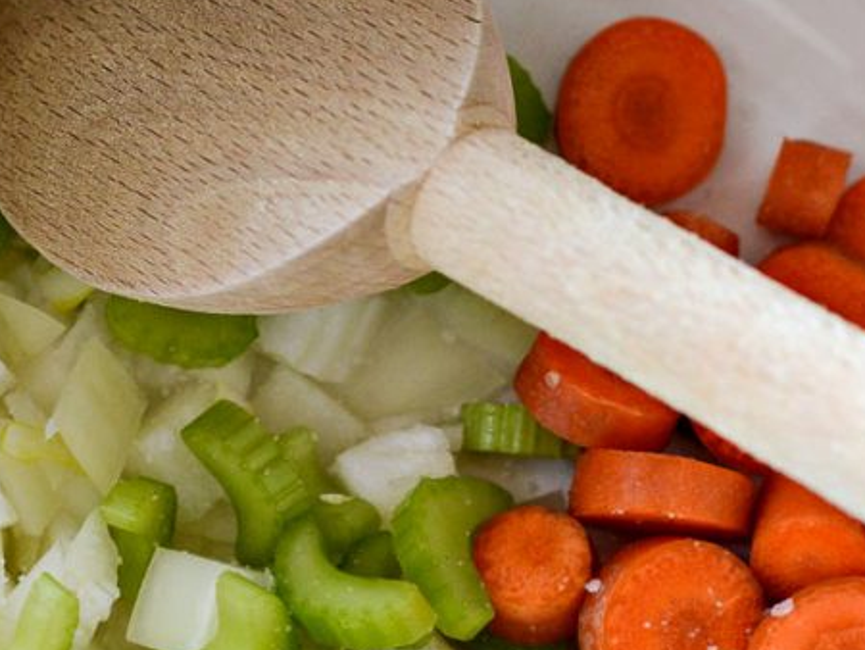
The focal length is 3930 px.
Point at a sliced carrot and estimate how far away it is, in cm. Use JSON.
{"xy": [644, 108], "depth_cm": 46.9}
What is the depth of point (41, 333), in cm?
46.4
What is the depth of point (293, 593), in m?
0.457
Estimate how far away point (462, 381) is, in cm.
47.3
